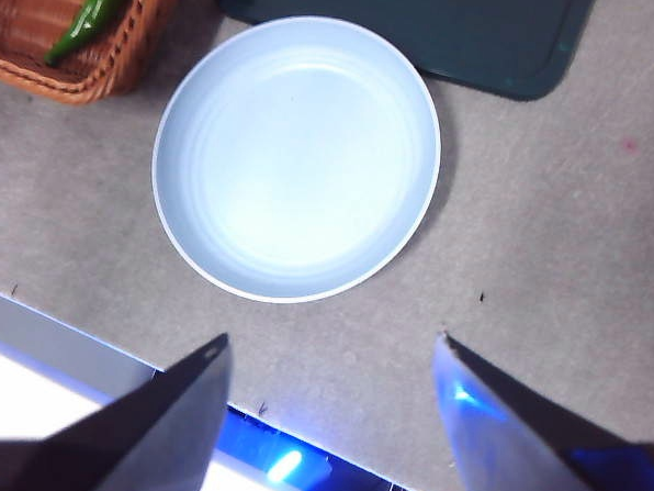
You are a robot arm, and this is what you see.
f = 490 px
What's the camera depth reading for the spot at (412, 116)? 34.1 centimetres
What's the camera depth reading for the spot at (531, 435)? 8.1 centimetres
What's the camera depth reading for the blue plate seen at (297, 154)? 35.7 centimetres
